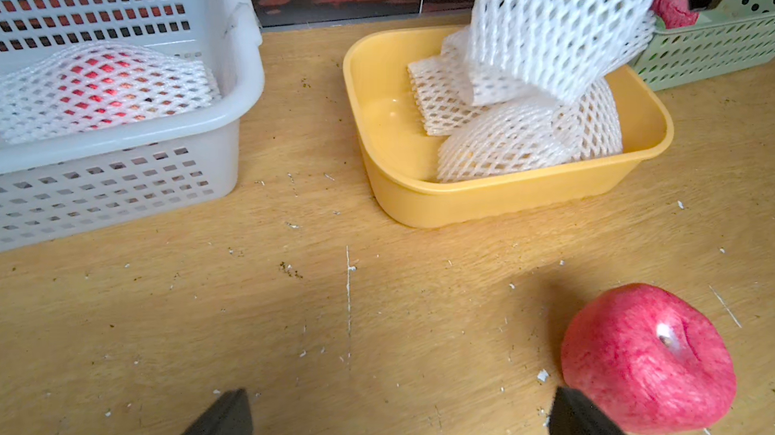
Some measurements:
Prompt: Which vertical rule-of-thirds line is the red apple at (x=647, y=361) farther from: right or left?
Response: Left

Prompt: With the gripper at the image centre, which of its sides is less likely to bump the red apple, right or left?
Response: Left

